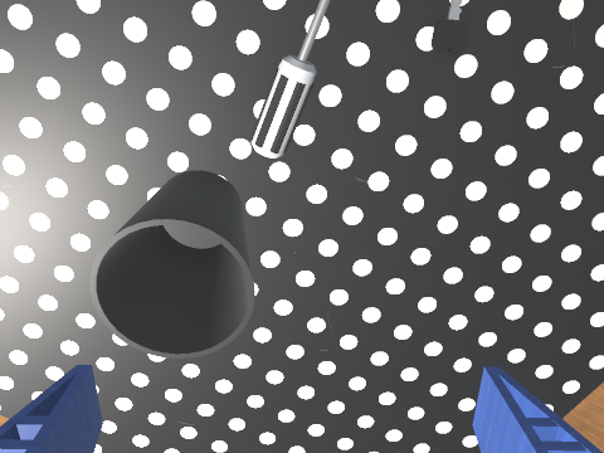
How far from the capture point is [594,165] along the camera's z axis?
1.152 ft

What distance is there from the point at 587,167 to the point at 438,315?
13.5 centimetres

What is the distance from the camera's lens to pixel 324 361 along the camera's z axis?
413mm

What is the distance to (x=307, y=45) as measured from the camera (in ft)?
0.99

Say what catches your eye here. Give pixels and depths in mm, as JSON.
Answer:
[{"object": "cup", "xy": [178, 271], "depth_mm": 341}, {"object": "screwdriver", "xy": [287, 96], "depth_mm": 306}]

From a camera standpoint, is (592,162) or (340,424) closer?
(592,162)

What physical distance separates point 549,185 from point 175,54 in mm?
241

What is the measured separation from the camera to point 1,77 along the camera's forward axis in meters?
0.32

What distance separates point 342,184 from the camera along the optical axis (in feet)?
1.16

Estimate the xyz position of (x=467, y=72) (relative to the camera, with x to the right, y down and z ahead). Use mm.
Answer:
(95, -88, 324)

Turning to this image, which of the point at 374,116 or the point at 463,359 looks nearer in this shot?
the point at 374,116

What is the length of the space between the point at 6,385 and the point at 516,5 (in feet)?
1.40

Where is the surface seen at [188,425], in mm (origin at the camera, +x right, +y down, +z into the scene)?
(-89, 156, 437)

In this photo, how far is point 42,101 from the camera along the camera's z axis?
32.4 cm

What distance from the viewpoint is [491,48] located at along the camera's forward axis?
1.045 feet

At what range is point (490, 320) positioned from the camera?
40.0 centimetres

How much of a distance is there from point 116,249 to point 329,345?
0.18m

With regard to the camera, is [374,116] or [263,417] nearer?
[374,116]
